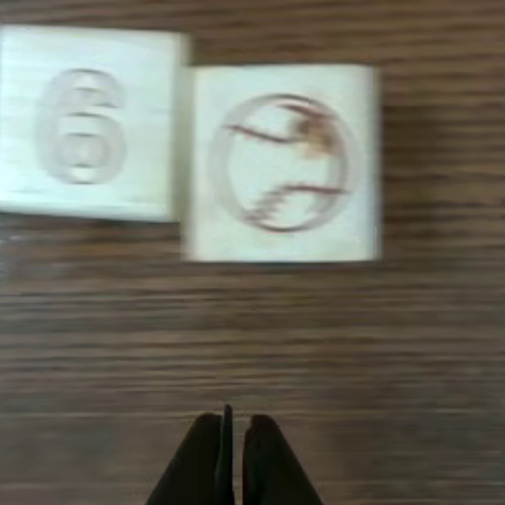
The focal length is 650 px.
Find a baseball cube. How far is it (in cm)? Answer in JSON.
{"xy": [287, 117], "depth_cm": 10.0}
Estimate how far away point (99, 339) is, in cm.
13.3
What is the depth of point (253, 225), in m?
0.101
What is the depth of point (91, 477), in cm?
13.4
